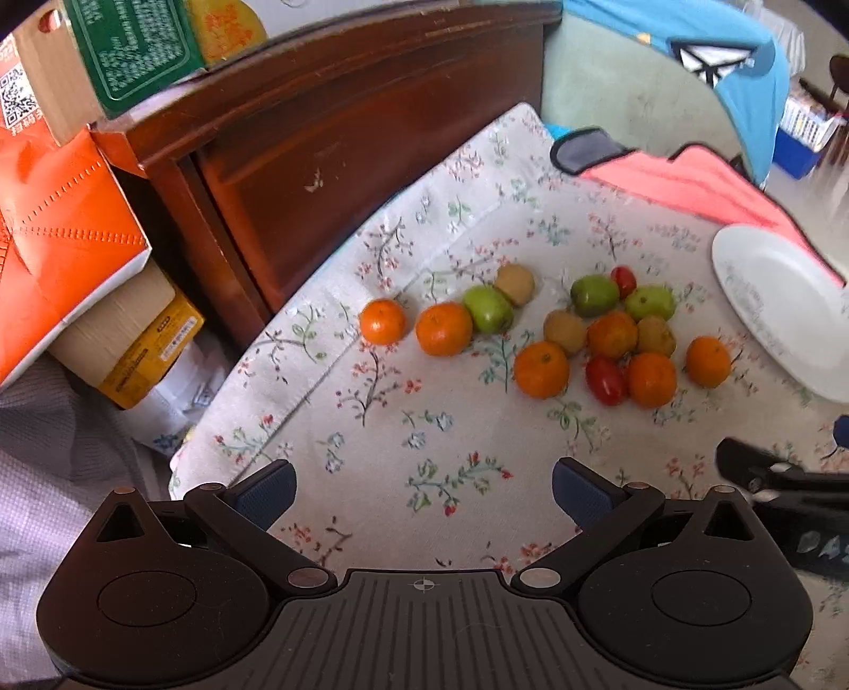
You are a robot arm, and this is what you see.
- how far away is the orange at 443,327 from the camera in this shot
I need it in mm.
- around 231 mm
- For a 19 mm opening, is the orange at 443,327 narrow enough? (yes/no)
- no
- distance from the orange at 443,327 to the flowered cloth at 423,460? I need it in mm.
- around 77 mm
